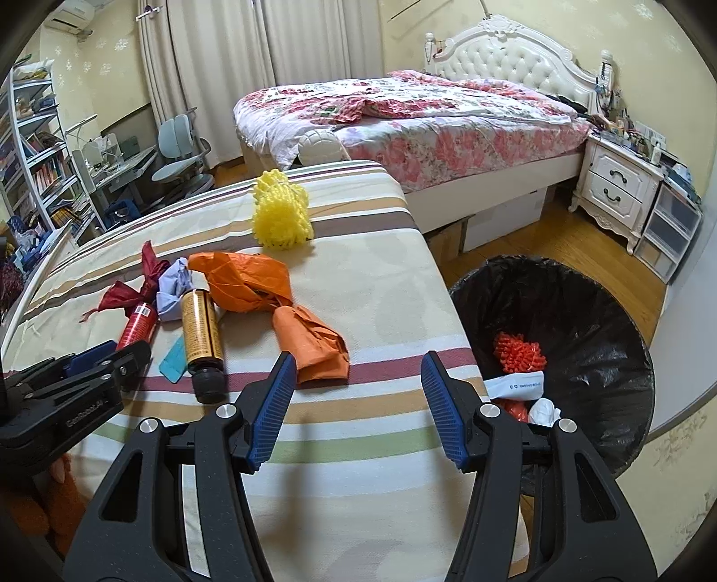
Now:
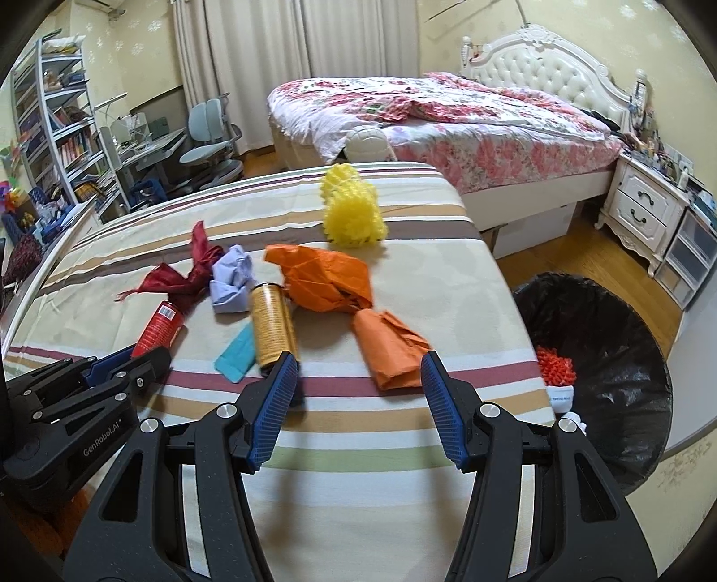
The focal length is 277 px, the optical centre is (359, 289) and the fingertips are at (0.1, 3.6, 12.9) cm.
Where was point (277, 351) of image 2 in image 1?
[199, 349]
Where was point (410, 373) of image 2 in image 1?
[317, 365]
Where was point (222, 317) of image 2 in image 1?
[167, 325]
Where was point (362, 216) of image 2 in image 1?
[285, 218]
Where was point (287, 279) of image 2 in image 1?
[209, 284]
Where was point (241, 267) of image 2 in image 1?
[180, 278]
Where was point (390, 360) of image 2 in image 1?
[299, 353]
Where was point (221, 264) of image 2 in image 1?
[165, 277]
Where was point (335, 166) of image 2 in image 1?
[266, 173]
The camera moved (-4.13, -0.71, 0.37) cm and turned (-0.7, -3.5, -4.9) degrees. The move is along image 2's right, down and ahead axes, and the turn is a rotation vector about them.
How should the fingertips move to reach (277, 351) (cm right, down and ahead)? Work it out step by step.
Same point in image 1: (199, 349)
Lens distortion: too large to triangulate
Depth ≈ 13.3 cm
Right of the camera ≈ -4.2 cm
Down from the camera ≈ 3.1 cm
From the fingertips = (right, down, depth) − fingertips = (-4.2, 3.1, 13.3) − (0.1, 3.6, 12.9) = (-4.3, -0.5, 0.4) cm
Would the fingertips close on that exact spot? maybe
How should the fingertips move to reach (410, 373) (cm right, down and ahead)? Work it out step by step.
Same point in image 1: (317, 365)
Lens distortion: small
Without the rotation = (317, 365) rotated by (0.7, 3.5, 4.9) degrees = (328, 358)
Parallax in x = 328 − 410 = -82 px
Pixels from centre = 328 − 359 = -31 px
Depth = (focal length × move right − pixels from centre × move ahead) / parallax = (277 × (-4.13) − (-31) × 0.37) / (-82) = (-1144.01 − (-11.47)) / (-82) = -1132.54 / (-82) = 13.8 cm
Right of the camera ≈ 2.7 cm
Down from the camera ≈ 4.4 cm
From the fingertips = (right, down, depth) − fingertips = (2.7, 4.4, 13.8) − (0.1, 3.6, 12.9) = (2.6, 0.8, 0.9) cm
Would the fingertips close on that exact spot? maybe
